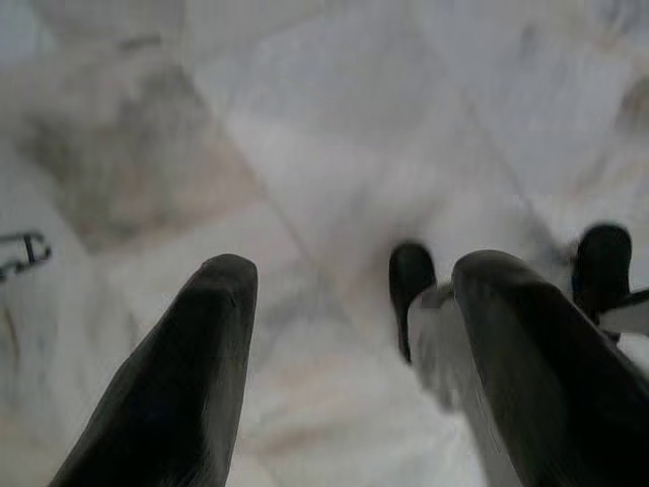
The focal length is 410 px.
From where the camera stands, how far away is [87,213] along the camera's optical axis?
65.1 cm

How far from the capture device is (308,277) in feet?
2.095

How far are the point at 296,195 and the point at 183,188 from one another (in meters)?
0.178

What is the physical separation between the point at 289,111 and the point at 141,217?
28.6 centimetres

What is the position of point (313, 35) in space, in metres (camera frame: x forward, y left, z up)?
(0.599, 0.024, 0.304)

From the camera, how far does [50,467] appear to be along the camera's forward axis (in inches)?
29.26

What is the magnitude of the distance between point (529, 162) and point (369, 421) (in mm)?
468

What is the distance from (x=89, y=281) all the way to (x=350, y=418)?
1.566 ft

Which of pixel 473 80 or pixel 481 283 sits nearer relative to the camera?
pixel 481 283

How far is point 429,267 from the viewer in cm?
59.7

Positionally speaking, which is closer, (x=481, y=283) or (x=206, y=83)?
(x=481, y=283)

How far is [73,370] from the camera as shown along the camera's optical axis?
0.693 metres

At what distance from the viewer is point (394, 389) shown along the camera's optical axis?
64.7 centimetres

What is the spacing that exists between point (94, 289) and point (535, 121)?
0.732 meters

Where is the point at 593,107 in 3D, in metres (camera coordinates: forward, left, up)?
(0.589, -0.379, 0.195)

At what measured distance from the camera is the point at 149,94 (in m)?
0.623

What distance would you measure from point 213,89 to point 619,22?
1.925 ft

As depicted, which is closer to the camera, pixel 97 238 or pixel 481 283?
pixel 481 283

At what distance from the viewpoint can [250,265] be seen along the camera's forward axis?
99 mm

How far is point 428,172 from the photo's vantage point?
0.611 m

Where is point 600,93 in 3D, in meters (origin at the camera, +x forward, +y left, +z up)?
(0.587, -0.388, 0.213)
